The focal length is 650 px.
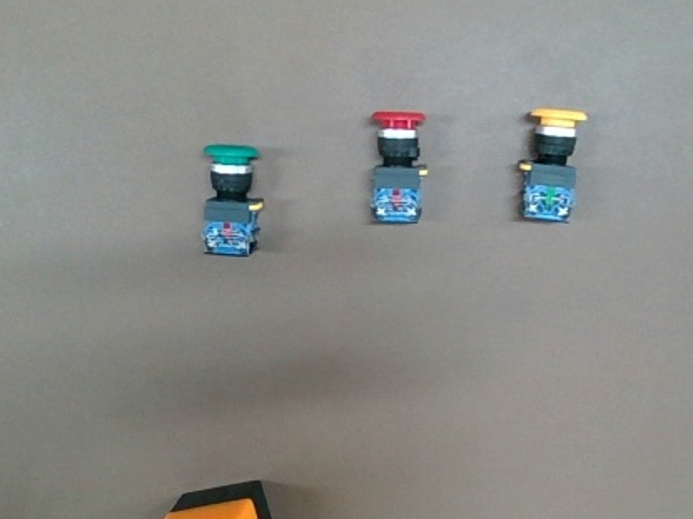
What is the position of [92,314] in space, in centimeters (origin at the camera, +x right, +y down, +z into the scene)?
(-19.9, 4.5, 52.9)

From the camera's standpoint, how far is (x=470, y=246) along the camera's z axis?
1.598 feet

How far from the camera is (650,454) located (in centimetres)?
49.4

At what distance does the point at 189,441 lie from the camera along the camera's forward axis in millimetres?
537

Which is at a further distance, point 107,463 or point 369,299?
point 107,463

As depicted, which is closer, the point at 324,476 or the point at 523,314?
the point at 523,314

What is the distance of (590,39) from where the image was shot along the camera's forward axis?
17.86 inches

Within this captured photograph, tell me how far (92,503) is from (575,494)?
1.337 feet

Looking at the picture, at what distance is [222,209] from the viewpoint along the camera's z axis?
475 millimetres

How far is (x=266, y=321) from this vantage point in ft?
1.69

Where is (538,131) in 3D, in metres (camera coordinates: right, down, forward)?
(0.135, -0.090, 0.449)

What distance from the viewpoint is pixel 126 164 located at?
1.668 feet

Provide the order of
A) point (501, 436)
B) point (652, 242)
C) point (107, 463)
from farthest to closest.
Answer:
1. point (107, 463)
2. point (501, 436)
3. point (652, 242)

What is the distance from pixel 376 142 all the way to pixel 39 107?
0.818 ft

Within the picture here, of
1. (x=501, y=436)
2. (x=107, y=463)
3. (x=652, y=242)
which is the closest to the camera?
(x=652, y=242)

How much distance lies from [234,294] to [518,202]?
229 mm

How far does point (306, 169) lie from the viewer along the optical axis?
49.3 centimetres

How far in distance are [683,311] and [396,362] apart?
8.96 inches

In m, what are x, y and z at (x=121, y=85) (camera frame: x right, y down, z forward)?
(-0.162, -0.125, 0.499)

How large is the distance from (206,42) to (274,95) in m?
0.06

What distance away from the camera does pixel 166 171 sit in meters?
0.51

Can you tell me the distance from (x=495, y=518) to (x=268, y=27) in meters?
0.42
